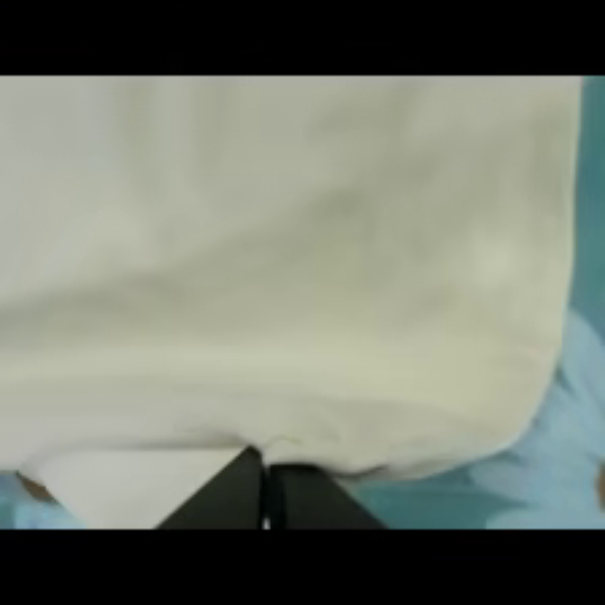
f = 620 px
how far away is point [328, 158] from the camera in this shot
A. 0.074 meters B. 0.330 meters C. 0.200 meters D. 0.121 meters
C
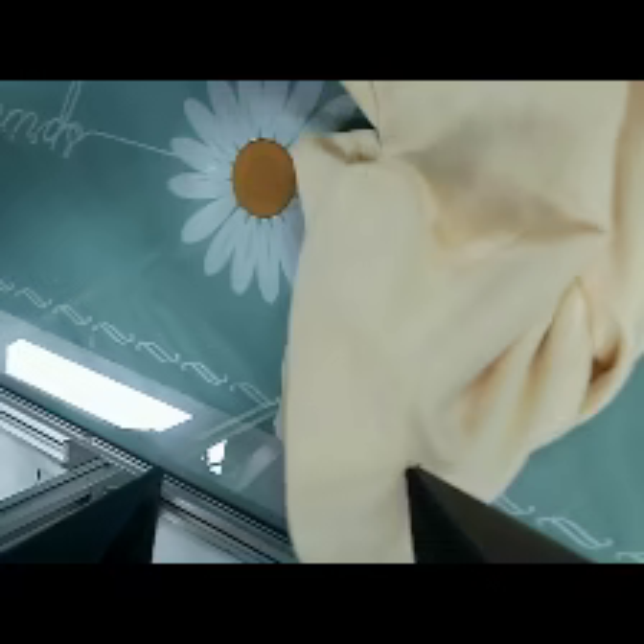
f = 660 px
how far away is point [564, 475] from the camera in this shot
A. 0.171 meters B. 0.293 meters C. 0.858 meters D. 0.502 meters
B
